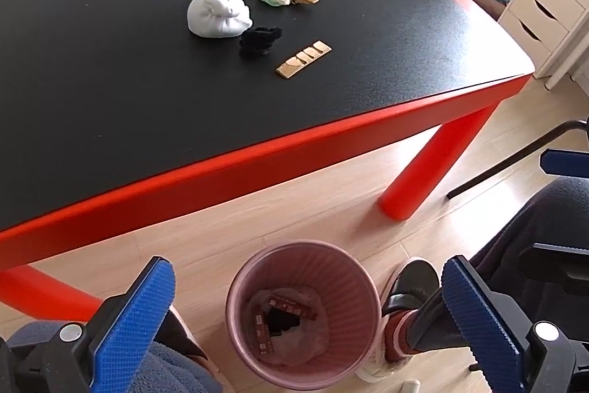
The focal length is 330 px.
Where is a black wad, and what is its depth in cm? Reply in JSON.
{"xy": [260, 41], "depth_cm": 24.2}
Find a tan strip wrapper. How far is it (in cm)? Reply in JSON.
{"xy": [303, 60], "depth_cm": 25.5}
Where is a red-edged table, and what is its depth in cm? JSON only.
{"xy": [218, 151], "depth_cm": 20.1}
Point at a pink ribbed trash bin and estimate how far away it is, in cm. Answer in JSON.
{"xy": [303, 324], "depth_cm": 56.7}
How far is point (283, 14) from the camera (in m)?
0.29
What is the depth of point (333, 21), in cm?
30.3
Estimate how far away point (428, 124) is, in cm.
29.8
